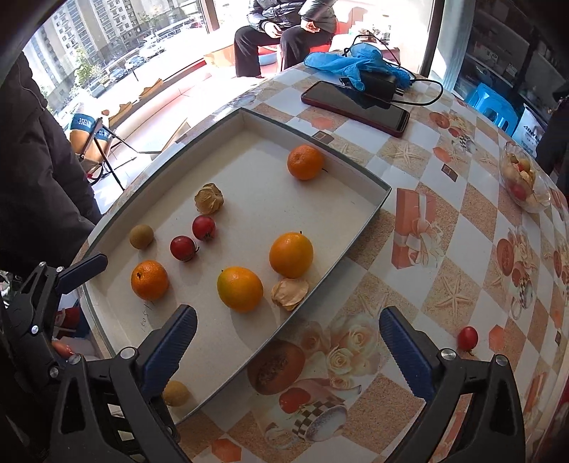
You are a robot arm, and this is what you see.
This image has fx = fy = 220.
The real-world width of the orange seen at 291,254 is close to 3 centimeters.
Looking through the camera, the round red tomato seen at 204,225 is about 19 centimeters away.
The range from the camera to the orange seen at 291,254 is 16 centimeters.
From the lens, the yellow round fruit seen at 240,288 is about 16 centimeters away.
